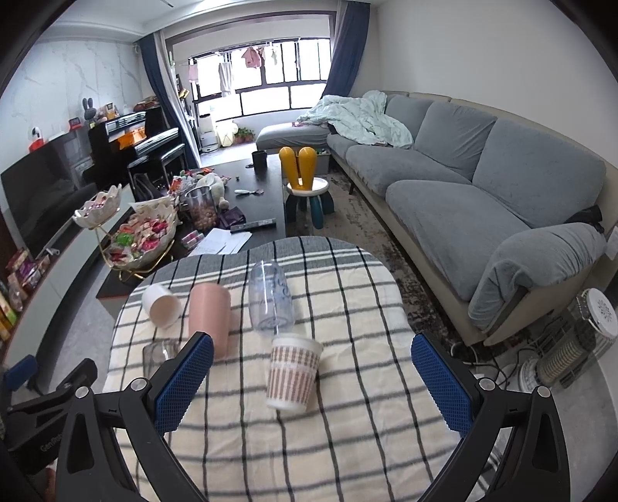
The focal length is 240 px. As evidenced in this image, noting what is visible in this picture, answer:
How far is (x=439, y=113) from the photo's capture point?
1.323m

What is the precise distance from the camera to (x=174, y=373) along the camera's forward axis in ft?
0.236

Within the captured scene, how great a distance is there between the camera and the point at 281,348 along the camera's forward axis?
0.931 ft

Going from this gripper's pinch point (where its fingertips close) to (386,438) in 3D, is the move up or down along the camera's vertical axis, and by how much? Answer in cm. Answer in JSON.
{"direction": "down", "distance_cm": 18.6}

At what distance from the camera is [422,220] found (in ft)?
2.714

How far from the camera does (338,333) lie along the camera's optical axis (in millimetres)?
369

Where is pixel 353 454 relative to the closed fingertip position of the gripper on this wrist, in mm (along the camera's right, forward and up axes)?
(50, 95, -199)

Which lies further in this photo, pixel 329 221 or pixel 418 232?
pixel 329 221

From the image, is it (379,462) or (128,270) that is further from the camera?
(128,270)

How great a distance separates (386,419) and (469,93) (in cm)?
212.0

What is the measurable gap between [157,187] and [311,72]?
3.600 m

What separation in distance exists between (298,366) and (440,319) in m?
0.874

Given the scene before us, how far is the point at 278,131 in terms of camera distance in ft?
7.354

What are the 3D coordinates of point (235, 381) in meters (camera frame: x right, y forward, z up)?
(-0.115, 0.310, -0.172)

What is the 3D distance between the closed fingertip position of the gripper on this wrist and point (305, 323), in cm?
26.5

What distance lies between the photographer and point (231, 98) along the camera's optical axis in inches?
140.29

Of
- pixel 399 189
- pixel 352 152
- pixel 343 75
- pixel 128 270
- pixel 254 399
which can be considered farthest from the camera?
pixel 343 75

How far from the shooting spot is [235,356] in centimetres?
34.3

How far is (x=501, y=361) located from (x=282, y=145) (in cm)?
249.3

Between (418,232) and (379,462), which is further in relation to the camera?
(418,232)

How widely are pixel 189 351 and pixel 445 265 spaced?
78.3 cm

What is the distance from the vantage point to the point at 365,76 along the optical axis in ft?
7.977

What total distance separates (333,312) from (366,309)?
57 millimetres

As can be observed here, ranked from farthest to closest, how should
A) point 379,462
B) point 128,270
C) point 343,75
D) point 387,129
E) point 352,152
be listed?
point 343,75
point 387,129
point 352,152
point 128,270
point 379,462

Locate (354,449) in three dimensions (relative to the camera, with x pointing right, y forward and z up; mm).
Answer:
(53, 230, -231)

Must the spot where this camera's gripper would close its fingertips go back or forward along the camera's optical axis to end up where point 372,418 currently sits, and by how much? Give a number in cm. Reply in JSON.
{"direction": "forward", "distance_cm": 13.1}

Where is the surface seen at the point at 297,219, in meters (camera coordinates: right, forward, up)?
(-0.103, 1.605, 0.311)
